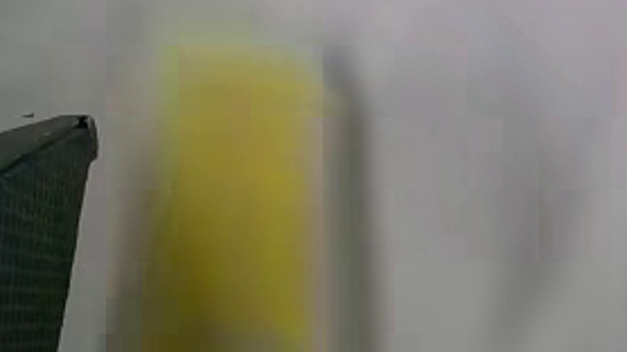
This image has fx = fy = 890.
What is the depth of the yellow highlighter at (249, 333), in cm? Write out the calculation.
Real size ≈ 2.1 cm
Edge pixels: (140, 331), (314, 335)
Size in the image = √((314 − 140)² + (335 − 331)²) = 174 px
Distance from the camera = focal length × real size ÷ size in the image = 890 × 2.1 ÷ 174 = 10.7 cm
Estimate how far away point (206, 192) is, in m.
0.111
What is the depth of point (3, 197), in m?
0.075
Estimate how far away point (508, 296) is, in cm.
11.8
